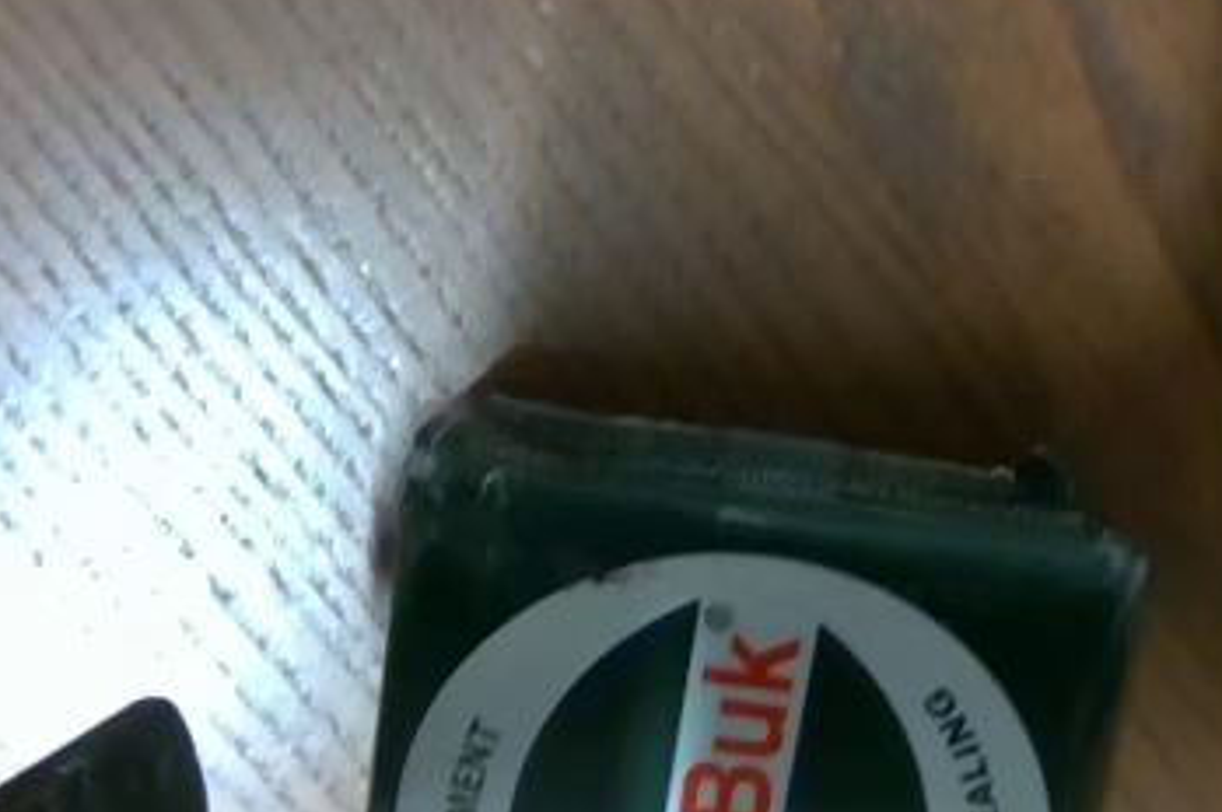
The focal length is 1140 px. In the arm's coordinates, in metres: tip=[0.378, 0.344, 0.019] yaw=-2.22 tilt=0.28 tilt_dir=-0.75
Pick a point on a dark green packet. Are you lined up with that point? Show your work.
Dark green packet: pixel (761, 642)
Spot straight below the gripper: (698, 769)
Gap right in the picture ≈ 0.005 m
Gap up in the picture ≈ 0.012 m
Picture right, in the arm's axes = (cos(yaw), sin(yaw)) = (cos(-2.22), sin(-2.22)) = (-0.605, -0.797)
Picture up, in the arm's axes = (-sin(yaw), cos(yaw)) = (0.797, -0.605)
Move = gap right · picture right + gap up · picture up = 0.005 · (-0.605, -0.797) + 0.012 · (0.797, -0.605) = (0.007, -0.011) m
Goal = tip + move = (0.378, 0.344) + (0.007, -0.011) = (0.385, 0.333) m
Length of the move = √(0.007² + (-0.011)²) = 0.013 m
Lined up (within 0.02 m)? 0.013 < 0.02, so yes
